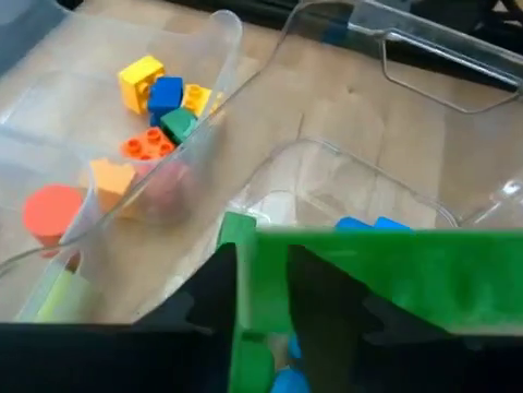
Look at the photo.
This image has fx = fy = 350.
the yellow block seen at (138, 75) separation from fingertips (inches): 8.3
gap fingertips the blue block seen at (166, 91) (inches): 7.4
